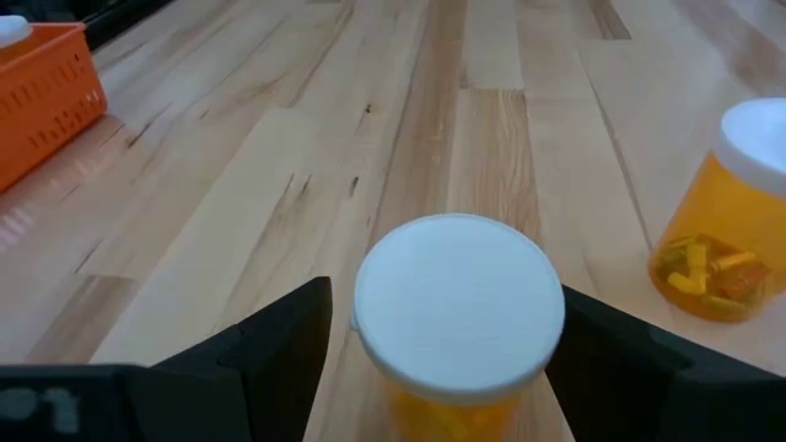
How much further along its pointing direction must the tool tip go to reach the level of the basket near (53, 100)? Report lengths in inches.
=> 6.4 inches
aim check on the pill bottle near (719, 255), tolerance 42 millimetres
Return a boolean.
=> False
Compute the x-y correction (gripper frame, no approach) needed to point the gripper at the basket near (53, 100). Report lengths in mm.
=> 227 millimetres to the left; 46 millimetres up
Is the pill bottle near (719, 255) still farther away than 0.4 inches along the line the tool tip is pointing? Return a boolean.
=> True
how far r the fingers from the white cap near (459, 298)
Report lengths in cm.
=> 2.9 centimetres
